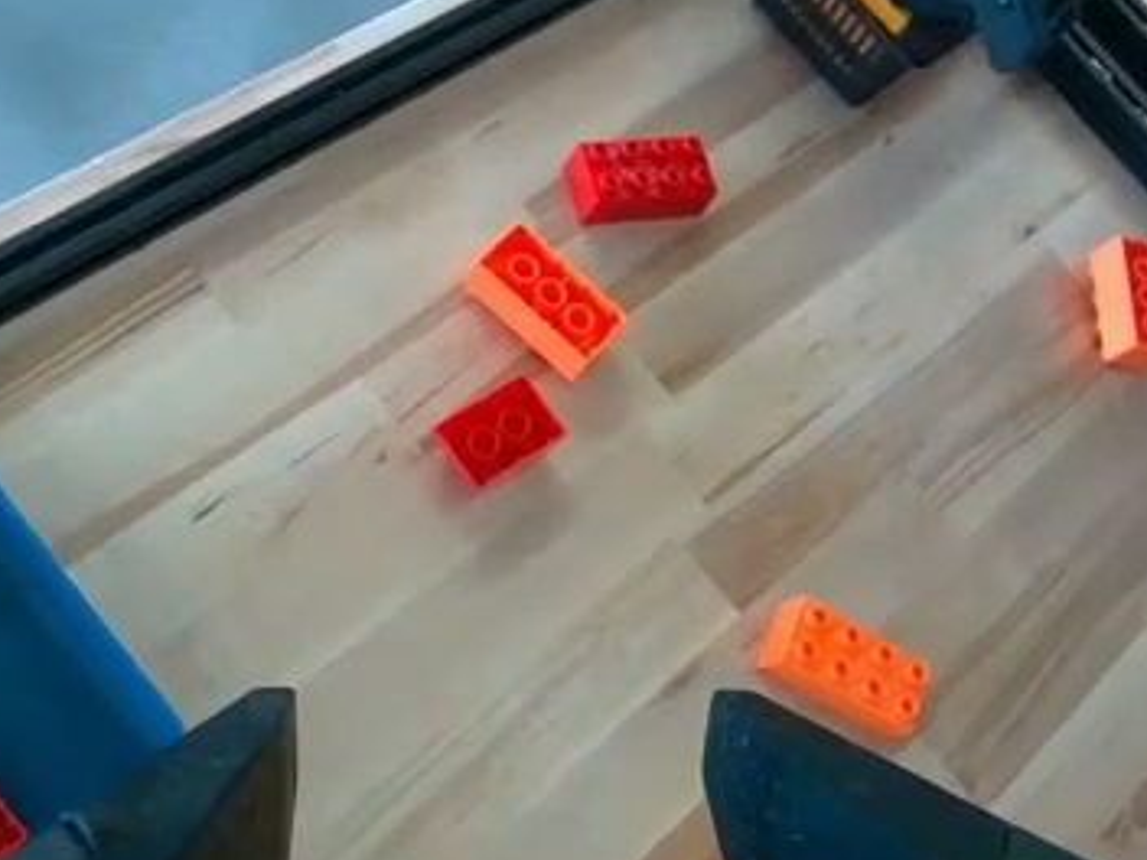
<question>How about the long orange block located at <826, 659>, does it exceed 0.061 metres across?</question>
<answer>No</answer>
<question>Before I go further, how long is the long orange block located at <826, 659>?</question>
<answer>About 0.071 metres</answer>
